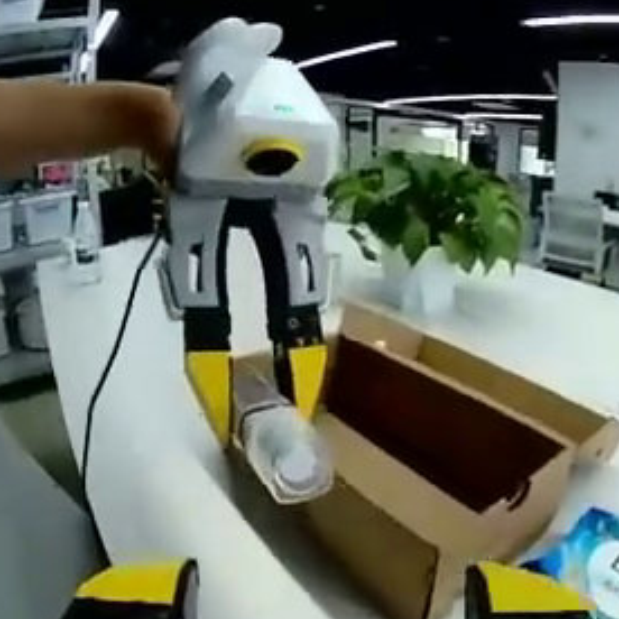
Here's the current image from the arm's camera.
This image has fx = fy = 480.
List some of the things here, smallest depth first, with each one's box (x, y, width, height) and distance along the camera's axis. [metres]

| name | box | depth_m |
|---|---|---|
| green potted plant | [325, 150, 200, 164] | 0.764 |
| white plastic bin | [20, 191, 54, 53] | 1.971 |
| white plastic bin | [16, 292, 31, 58] | 2.224 |
| white office chair | [538, 193, 68, 90] | 3.053 |

